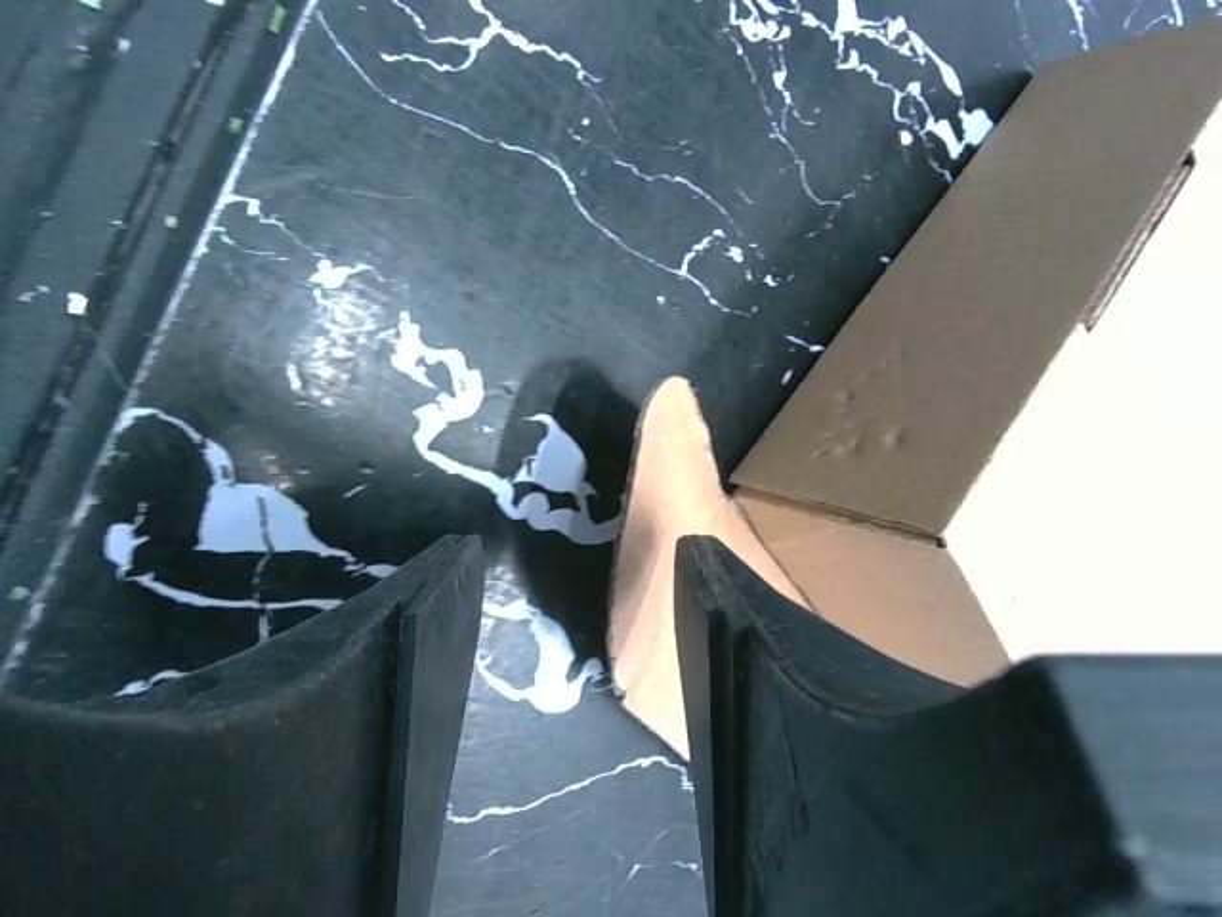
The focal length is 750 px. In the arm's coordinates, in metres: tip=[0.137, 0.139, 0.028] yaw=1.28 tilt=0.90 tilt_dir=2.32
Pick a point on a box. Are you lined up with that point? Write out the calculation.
Box: at (986, 482)
Spot straight below the gripper: (528, 532)
Gap right in the picture ≈ 0.067 m
Gap up in the picture ≈ 0.015 m
Picture right, in the arm's axes = (cos(yaw), sin(yaw)) = (cos(1.28), sin(1.28)) = (0.287, 0.958)
Picture up, in the arm's axes = (-sin(yaw), cos(yaw)) = (-0.958, 0.287)
Move = gap right * picture right + gap up * picture up = 0.067 * (0.287, 0.958) + 0.015 * (-0.958, 0.287) = (0.005, 0.068) m
Goal = tip + move = (0.137, 0.139) + (0.005, 0.068) = (0.142, 0.207) m
Length of the move = sqrt(0.005^2 + 0.068^2) = 0.068 m
Lined up (within 0.02 m)? 0.068 >= 0.02, so no
